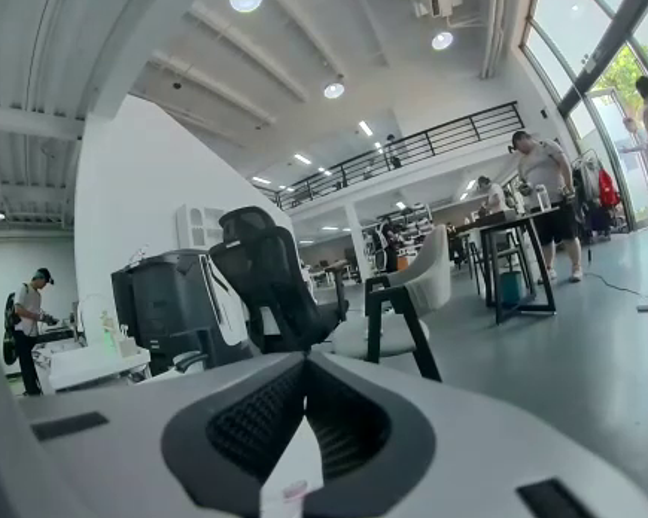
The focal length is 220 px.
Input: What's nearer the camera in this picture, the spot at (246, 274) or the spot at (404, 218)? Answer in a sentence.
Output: That would be the spot at (246, 274).
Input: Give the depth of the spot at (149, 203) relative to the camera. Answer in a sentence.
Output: It's about 2.26 meters away.
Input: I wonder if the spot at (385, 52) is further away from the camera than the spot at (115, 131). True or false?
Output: True.
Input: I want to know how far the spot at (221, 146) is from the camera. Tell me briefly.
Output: Around 6.64 meters.
